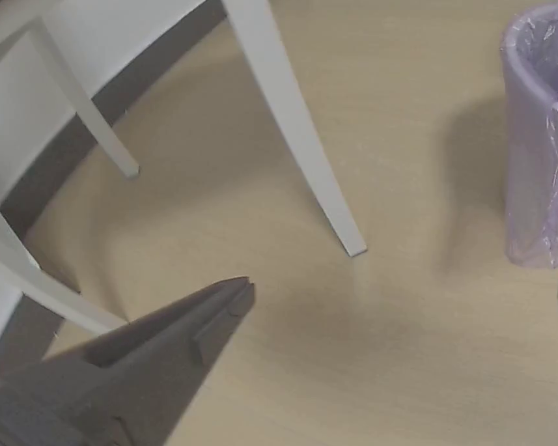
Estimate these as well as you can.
Which is closer to where the photo was taken from, the spot at 345,58 or the spot at 308,295?
the spot at 308,295

Is the spot at 308,34 more in the foreground than the spot at 288,402?
no

If you measured straight from the spot at 308,34 to the spot at 135,241 with a ruler, what would you get (centimeters)? Round it. Say it as you would aloud.
sixty-three centimetres

What's the 3D distance the spot at 345,58 to the spot at 282,274 (centimeters)? Round it. Say it as you would aloud.
forty-nine centimetres

Tell me whether the spot at 282,274 is closer to the camera than the spot at 135,241.
yes

Check whether the distance from the camera to the spot at 279,325 exceeds 80 centimetres.
no

